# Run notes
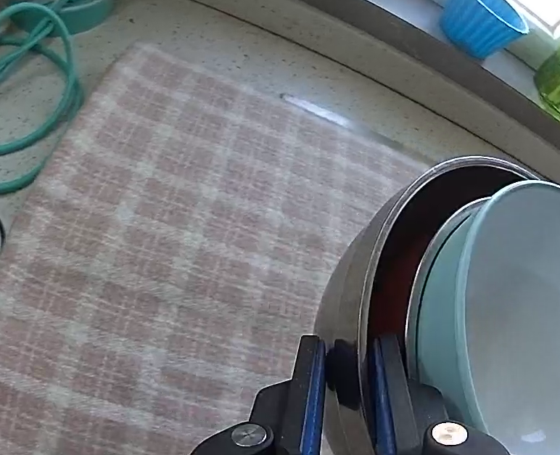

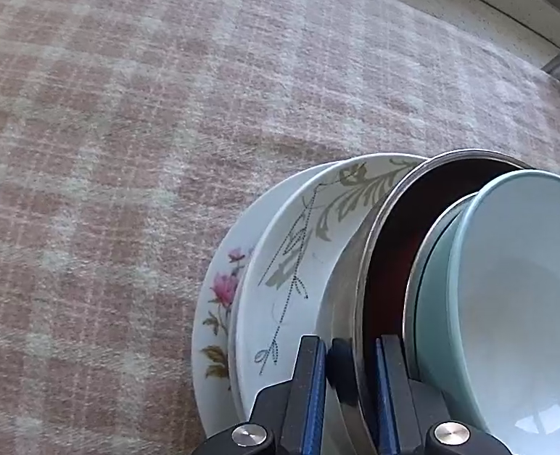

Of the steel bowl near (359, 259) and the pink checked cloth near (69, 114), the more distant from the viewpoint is the pink checked cloth.
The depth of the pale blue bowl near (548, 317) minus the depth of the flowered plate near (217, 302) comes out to -45 millimeters.
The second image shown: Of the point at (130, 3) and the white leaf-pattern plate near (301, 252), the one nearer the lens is the white leaf-pattern plate near (301, 252).
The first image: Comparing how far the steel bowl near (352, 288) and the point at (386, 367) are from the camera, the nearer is the point at (386, 367).
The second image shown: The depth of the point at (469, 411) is 91 millimeters.
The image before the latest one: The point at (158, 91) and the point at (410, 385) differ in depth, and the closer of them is the point at (410, 385).
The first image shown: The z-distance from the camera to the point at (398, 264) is 131 millimeters.
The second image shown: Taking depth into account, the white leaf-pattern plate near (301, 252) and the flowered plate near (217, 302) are 41 millimeters apart.
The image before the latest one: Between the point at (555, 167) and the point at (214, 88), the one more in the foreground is the point at (214, 88).
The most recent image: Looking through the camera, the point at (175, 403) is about 185 millimeters away.
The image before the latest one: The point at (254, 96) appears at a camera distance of 377 millimeters.
